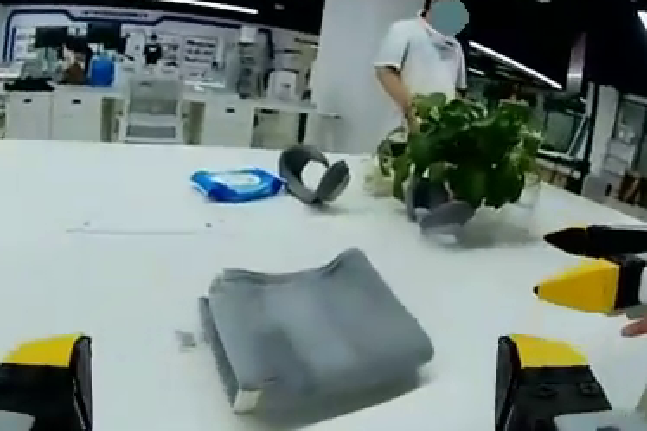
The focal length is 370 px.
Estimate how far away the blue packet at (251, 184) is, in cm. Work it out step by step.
Physical span ≈ 18.2 cm
Endpoints: (198, 188), (283, 182)
Apparent span = √((283 − 198)² + (188 − 182)²) = 85 px
Distance from the camera = focal length × physical span / apparent span = 370 × 18.2 / 85 = 79.2 cm
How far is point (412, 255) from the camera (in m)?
0.580
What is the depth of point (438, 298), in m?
0.451
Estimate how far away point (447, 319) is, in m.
0.403
